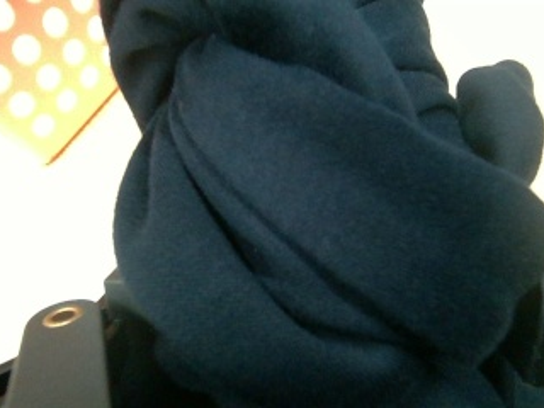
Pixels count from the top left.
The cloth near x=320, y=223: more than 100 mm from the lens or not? no
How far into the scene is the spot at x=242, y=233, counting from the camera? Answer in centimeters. 6.2 cm
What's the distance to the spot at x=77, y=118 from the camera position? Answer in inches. 7.2 in
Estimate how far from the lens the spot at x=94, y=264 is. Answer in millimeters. 168 mm
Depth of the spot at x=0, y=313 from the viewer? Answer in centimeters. 16.1 cm
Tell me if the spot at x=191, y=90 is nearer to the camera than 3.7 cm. no
